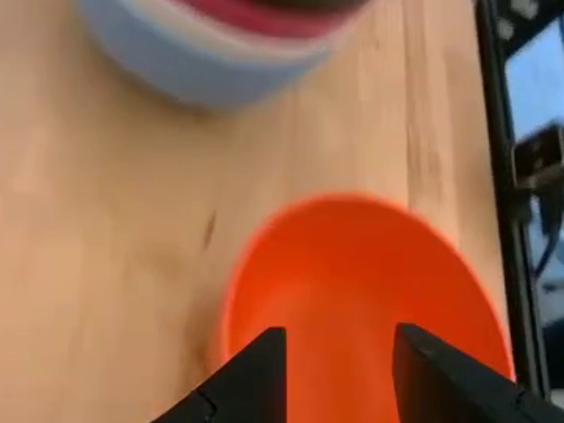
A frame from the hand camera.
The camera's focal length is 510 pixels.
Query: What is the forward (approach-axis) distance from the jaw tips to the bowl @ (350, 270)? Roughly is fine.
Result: The bowl @ (350, 270): 17 centimetres.
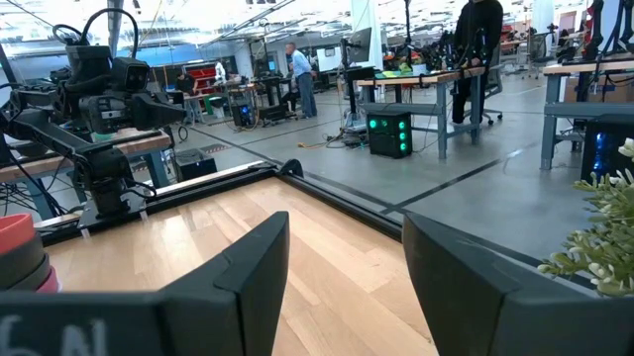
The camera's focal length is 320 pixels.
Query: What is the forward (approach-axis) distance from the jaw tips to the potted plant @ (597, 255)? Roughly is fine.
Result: The potted plant @ (597, 255): 5 centimetres.
